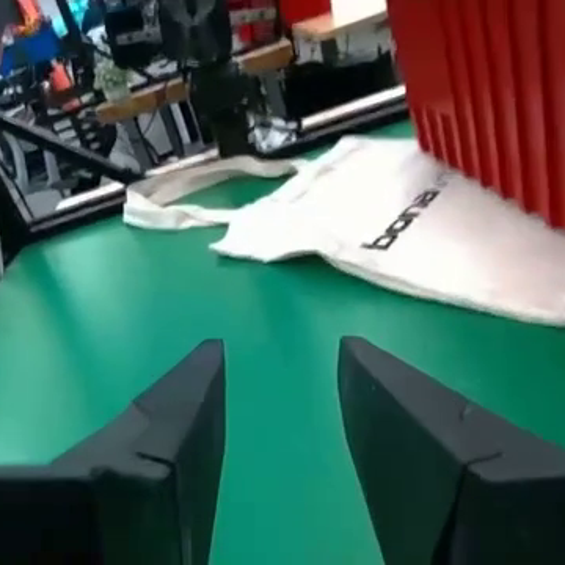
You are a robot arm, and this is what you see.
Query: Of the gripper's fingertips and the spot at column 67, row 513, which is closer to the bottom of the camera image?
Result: The spot at column 67, row 513 is closer to the bottom edge than the gripper's fingertips.
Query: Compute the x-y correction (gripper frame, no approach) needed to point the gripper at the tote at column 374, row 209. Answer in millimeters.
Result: Go 134 millimeters right and 53 millimeters down.
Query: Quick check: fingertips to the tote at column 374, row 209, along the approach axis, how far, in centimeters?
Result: 41.2 centimeters more.
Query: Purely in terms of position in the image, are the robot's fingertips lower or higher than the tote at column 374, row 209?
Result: The robot's fingertips are lower in the image.
